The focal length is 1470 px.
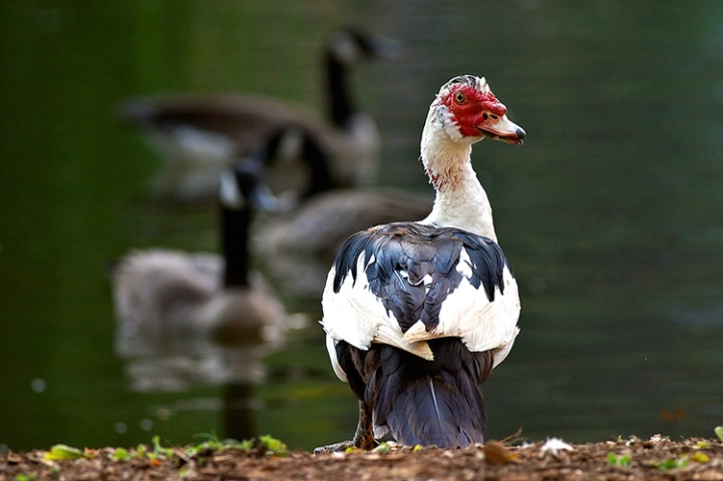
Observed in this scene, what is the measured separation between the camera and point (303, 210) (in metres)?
17.6

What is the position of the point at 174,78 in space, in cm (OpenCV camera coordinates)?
(-356, -309, 2802)

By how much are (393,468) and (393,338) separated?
2.02 ft

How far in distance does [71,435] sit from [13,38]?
2147 cm

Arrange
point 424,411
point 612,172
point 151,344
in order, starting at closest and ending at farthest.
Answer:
point 424,411 → point 151,344 → point 612,172

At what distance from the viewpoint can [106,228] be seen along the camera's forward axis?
57.4 feet

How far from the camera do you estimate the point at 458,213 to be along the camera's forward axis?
21.3ft

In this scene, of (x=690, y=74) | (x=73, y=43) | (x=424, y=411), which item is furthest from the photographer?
(x=73, y=43)

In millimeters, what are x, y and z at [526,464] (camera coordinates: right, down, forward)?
(544, 737, 4828)

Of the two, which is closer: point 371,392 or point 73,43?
point 371,392

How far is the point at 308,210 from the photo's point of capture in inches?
688

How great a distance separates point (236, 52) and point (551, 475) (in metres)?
26.3

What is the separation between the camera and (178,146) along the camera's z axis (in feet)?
75.3

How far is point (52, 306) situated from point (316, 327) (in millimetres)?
2689

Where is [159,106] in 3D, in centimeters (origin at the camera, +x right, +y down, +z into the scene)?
(-304, -202, 2214)

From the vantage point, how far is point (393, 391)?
5.35 metres

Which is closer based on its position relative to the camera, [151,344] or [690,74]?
[151,344]

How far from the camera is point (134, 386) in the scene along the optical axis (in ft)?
40.5

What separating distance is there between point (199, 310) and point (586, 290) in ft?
12.4

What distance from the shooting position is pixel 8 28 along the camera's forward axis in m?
32.1

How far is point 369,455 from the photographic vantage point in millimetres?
5090

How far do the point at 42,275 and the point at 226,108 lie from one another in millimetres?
7495

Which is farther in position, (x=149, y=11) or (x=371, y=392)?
(x=149, y=11)
